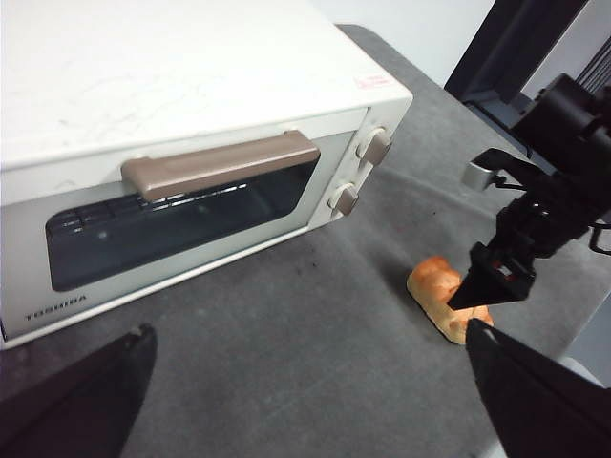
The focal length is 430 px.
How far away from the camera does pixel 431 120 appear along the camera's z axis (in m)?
0.86

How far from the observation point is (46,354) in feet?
1.12

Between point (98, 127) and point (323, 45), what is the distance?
23.9cm

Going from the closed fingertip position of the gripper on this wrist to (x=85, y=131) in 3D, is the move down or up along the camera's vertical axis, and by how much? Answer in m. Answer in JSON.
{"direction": "up", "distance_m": 0.082}

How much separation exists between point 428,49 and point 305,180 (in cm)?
112.6

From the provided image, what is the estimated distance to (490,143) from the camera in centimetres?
89.0

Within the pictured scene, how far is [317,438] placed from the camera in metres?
0.37

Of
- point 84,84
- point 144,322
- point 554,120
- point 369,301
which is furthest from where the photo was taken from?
point 369,301

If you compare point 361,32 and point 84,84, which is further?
point 361,32

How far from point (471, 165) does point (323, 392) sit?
258mm

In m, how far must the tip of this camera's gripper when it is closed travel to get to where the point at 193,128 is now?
0.18

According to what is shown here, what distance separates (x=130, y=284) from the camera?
0.36 m

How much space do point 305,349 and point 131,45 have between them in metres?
0.30

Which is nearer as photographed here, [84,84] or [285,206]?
[84,84]

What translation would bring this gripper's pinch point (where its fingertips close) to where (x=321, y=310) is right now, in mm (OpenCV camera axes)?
(8, 57, 341)

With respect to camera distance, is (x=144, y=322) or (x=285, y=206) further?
(x=285, y=206)

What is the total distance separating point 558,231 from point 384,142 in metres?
0.17

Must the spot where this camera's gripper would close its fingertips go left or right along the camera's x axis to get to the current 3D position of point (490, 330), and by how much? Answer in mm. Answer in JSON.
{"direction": "right", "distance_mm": 43}

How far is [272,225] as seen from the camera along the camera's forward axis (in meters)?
0.44

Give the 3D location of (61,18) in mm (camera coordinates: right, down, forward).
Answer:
(-166, -139, 286)

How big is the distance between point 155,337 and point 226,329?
296 mm

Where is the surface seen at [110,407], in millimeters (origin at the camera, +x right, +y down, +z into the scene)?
(-46, 40, 99)

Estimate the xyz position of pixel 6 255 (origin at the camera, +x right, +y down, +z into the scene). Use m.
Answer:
(-0.174, 0.015, 0.247)

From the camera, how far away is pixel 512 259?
40.9 cm

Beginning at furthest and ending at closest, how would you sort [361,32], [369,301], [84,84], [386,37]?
[386,37], [361,32], [369,301], [84,84]

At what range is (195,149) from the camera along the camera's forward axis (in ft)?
0.89

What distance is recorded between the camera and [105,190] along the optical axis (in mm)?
253
